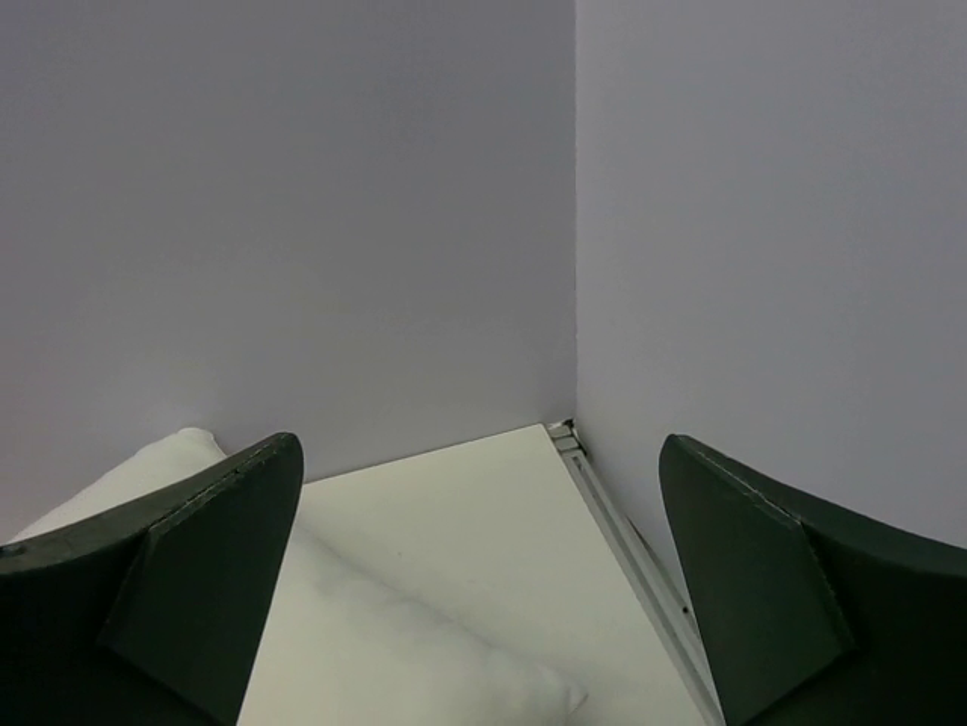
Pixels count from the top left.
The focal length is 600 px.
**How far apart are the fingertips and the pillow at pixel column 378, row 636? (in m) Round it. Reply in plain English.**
That's about 0.40 metres.

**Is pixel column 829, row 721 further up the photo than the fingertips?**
No.

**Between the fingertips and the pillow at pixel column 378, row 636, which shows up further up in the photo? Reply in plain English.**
In the photo, the fingertips appear further up.

